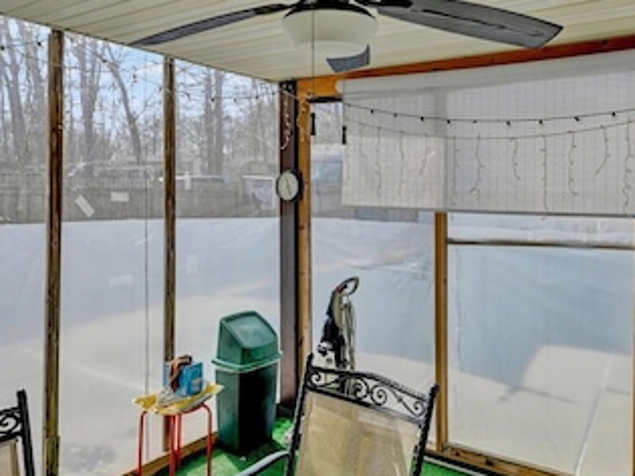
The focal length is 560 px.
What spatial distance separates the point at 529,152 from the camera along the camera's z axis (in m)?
3.21

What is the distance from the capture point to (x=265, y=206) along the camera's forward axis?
4323 millimetres

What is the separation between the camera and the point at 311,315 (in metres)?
4.45

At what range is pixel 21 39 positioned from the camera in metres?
2.82

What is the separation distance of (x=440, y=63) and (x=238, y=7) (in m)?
1.55

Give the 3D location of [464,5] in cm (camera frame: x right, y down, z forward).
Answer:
(39, -62, 142)

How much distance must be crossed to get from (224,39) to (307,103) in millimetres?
1303

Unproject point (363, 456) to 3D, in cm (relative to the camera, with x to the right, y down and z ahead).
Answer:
(19, 86, 230)

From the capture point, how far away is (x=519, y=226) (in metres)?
3.45

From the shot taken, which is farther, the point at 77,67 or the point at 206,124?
the point at 206,124

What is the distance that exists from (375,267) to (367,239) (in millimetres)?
212

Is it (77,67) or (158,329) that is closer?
(77,67)

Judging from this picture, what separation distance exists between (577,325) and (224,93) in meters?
2.76

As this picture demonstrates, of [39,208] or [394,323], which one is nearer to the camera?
[39,208]

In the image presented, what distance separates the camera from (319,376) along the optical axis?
103 inches

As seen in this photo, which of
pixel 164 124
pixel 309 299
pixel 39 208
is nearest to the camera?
pixel 39 208

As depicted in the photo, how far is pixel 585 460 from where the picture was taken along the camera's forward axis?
333cm

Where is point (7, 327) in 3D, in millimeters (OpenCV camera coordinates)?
(-1547, 435, 2953)

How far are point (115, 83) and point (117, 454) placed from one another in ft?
7.15

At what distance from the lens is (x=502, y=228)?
3508mm

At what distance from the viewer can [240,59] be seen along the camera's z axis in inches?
141

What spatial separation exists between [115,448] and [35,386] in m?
0.68

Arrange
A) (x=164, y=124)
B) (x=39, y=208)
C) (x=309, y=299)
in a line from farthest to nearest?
(x=309, y=299) → (x=164, y=124) → (x=39, y=208)
